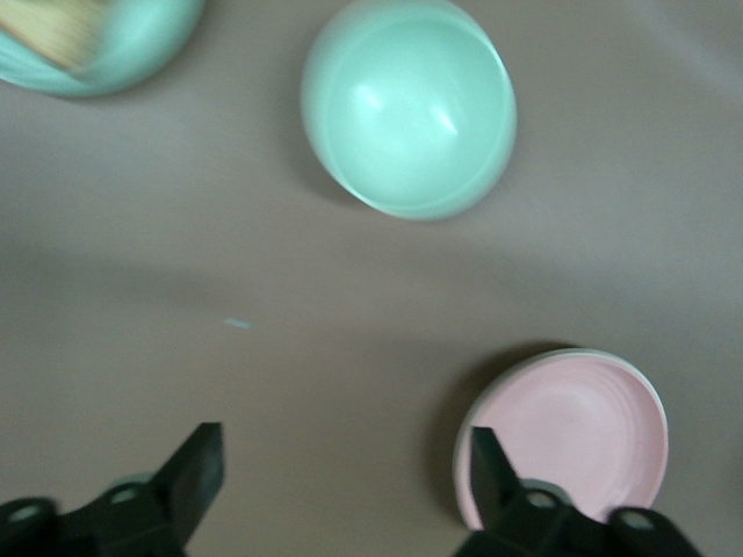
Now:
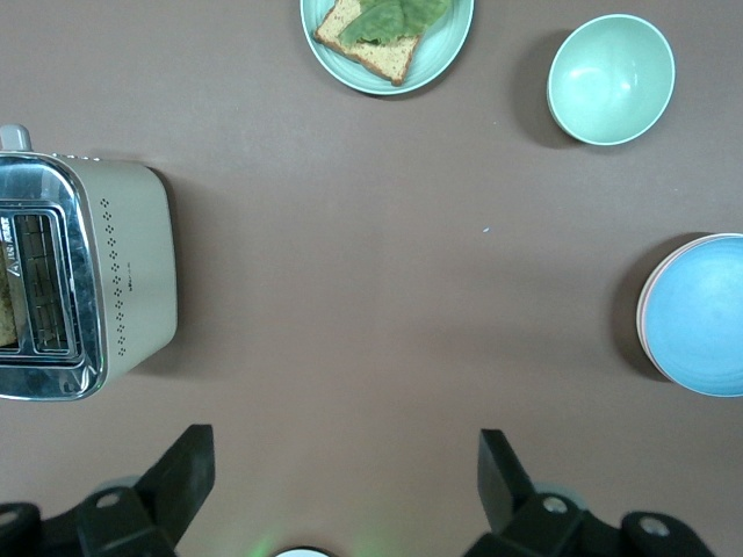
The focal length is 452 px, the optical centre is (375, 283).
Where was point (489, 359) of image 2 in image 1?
[248, 514]
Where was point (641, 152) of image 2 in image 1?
[474, 224]
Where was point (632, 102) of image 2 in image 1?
[458, 150]
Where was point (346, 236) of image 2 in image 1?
[2, 322]
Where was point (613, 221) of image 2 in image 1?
[433, 320]
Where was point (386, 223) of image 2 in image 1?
[72, 305]
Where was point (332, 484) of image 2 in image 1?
out of view
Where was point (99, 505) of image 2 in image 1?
on the gripper
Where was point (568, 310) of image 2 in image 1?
[366, 446]
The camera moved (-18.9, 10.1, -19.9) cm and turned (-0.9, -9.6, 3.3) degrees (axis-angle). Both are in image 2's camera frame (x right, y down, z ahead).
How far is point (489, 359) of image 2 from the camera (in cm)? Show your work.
Match in image 1: (248, 514)
Lens distortion: small
Corrected for the turn = (248, 514) rotated by (0.9, 9.6, -3.3) degrees = (340, 503)
Parallax in x = 340 − 489 = -149 px
Pixels from centre = 340 − 375 = -35 px
Depth = (focal length × move right − pixels from centre × move ahead) ÷ parallax = (452 × (-18.9) − (-35) × (-19.9)) ÷ (-149) = (-8542.8 − 696.5) ÷ (-149) = -9239.3 ÷ (-149) = 62.0 cm
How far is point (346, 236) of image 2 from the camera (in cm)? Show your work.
Match in image 1: (2, 322)
Lens distortion: small
Corrected for the turn = (2, 322) rotated by (0.9, 9.6, -3.3) degrees = (117, 328)
Parallax in x = 117 − 346 = -229 px
Pixels from centre = 117 − 375 = -258 px
Depth = (focal length × move right − pixels from centre × move ahead) ÷ parallax = (452 × (-18.9) − (-258) × (-19.9)) ÷ (-229) = (-8542.8 − 5134.2) ÷ (-229) = -13677 ÷ (-229) = 59.7 cm
